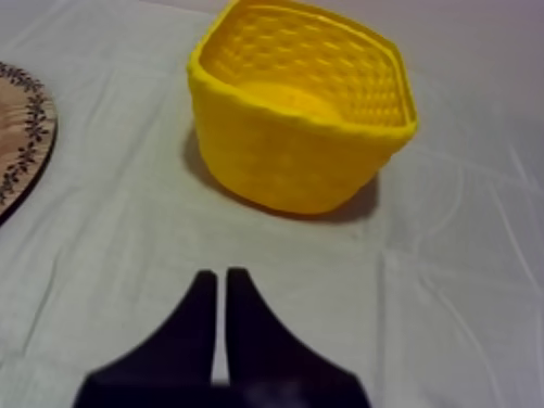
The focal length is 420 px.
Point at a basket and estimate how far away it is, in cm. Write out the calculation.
Pixel: (280, 130)
Edges: (189, 62), (395, 151)
Apparent size = √((395 - 189)² + (151 - 62)²) = 224 px
Physical size ≈ 16.0 cm
Depth = focal length × physical size / apparent size = 420 × 16.0 / 224 = 30.0 cm
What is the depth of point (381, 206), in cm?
38.1
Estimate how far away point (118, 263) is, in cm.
29.4
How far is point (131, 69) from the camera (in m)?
0.458
